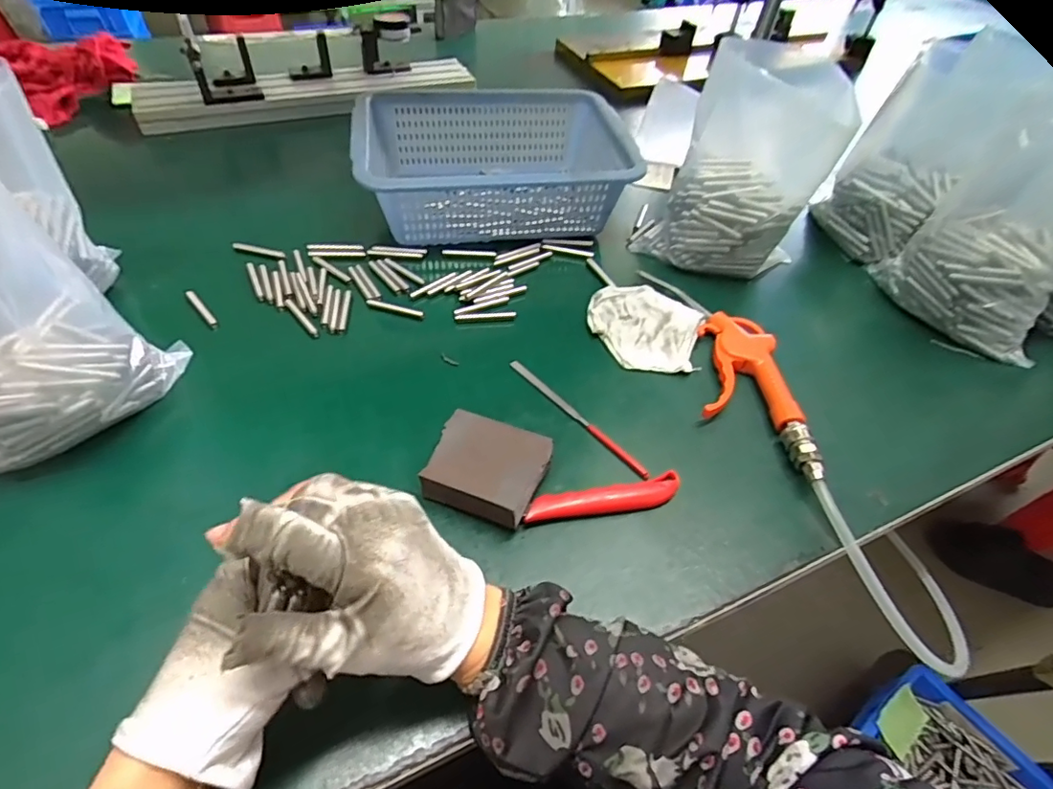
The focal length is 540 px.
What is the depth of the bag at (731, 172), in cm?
54.9
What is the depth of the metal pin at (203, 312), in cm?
51.5
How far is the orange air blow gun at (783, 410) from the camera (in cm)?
47.3
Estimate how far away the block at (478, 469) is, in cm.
39.4
